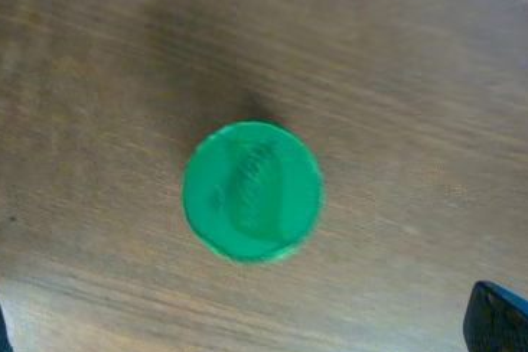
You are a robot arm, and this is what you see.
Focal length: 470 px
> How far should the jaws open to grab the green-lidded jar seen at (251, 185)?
6.4 cm or so.
